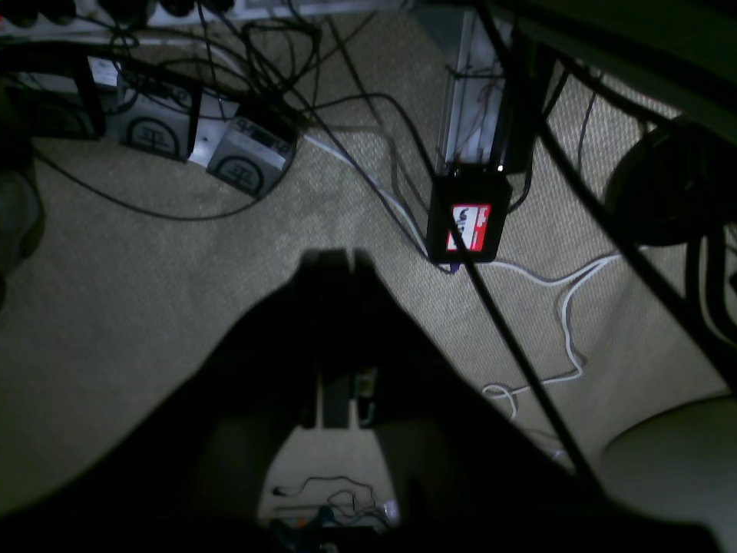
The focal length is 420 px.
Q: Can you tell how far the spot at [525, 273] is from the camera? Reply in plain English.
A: It's 30.9 inches away.
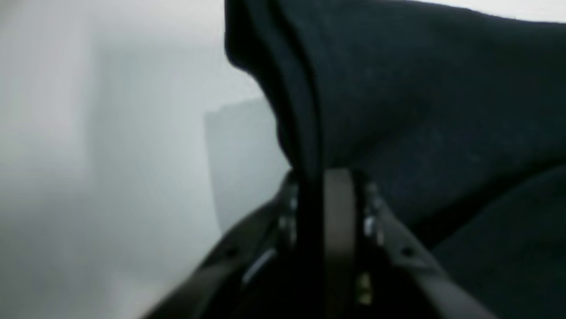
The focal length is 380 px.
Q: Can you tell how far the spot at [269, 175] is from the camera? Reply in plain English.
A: It's 8.4 inches away.
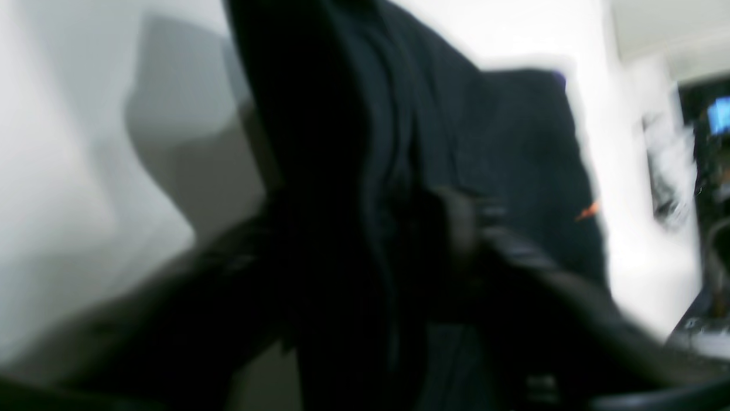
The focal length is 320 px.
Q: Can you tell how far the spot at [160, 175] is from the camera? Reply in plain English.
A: It's 3.7 inches away.
